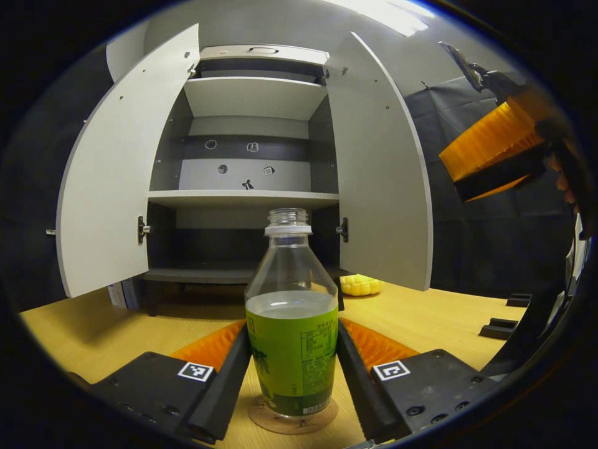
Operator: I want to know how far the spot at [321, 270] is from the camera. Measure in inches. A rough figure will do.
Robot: About 5 inches
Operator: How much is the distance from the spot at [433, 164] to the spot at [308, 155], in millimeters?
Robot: About 754 millimeters
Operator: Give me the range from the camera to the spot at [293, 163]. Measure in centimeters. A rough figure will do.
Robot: About 73 centimeters
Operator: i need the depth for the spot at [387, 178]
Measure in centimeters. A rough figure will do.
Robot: About 31 centimeters
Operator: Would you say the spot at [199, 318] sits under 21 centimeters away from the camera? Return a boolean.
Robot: False
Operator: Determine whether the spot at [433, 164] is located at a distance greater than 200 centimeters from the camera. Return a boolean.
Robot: False
